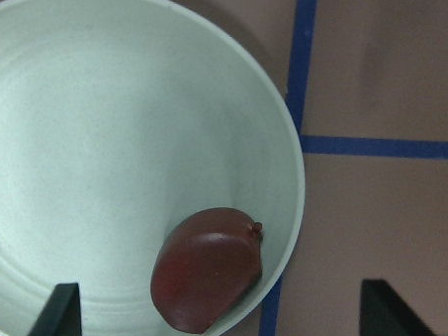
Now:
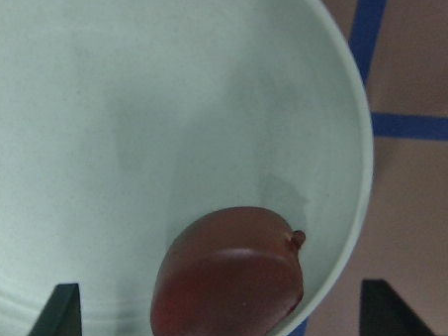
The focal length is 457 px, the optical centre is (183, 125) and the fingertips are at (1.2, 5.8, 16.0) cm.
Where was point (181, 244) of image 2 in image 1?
[172, 235]
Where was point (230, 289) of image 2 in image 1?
[207, 263]
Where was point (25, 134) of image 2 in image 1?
[59, 157]
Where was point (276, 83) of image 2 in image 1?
[236, 116]
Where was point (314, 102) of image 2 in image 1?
[263, 129]
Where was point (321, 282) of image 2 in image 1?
[278, 261]
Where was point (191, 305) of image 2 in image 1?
[179, 277]
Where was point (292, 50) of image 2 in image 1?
[244, 93]
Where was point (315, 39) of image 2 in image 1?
[257, 85]
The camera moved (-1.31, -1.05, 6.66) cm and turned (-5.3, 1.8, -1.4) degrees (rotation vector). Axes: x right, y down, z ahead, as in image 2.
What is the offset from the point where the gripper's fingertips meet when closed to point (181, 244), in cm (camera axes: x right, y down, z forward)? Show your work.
In image 1: (172, 235)
Lens distortion: small
With the camera's turn undone = (172, 235) rotated by (5.3, -1.8, 1.4) degrees = (156, 191)
Parallax in y = 191 − 244 = -53 px
Pixels from centre = 191 − 125 = 66 px
Depth = (focal length × move down − pixels from centre × move ahead) ÷ parallax = (457 × (-1.05) − 66 × 6.66) ÷ (-53) = (-479.85 − 439.56) ÷ (-53) = -919.41 ÷ (-53) = 17.3 cm
Right of the camera = (x − centre x) × depth ÷ focal length = (181 − 183) × 17.3 ÷ 457 = -0.1 cm
Down from the camera = (y − centre y) × depth ÷ focal length = (244 − 125) × 17.3 ÷ 457 = 4.5 cm
Offset = (right, down, depth) − fingertips = (-0.1, 4.5, 17.3) − (1.2, 5.8, 16.0) = (-1.3, -1.3, 1.3) cm
Between the fingers? maybe
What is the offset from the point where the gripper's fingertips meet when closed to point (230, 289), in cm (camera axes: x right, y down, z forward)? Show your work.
In image 1: (207, 263)
Lens distortion: small
With the camera's turn undone = (207, 263) rotated by (5.3, -1.8, 1.4) degrees = (189, 218)
Parallax in y = 218 − 289 = -71 px
Pixels from centre = 218 − 125 = 93 px
Depth = (focal length × move down − pixels from centre × move ahead) ÷ parallax = (457 × (-1.05) − 93 × 6.66) ÷ (-71) = (-479.85 − 619.38) ÷ (-71) = -1099.23 ÷ (-71) = 15.5 cm
Right of the camera = (x − centre x) × depth ÷ focal length = (230 − 183) × 15.5 ÷ 457 = 1.6 cm
Down from the camera = (y − centre y) × depth ÷ focal length = (289 − 125) × 15.5 ÷ 457 = 5.6 cm
Offset = (right, down, depth) − fingertips = (1.6, 5.6, 15.5) − (1.2, 5.8, 16.0) = (0.4, -0.2, -0.5) cm
Between the fingers? yes
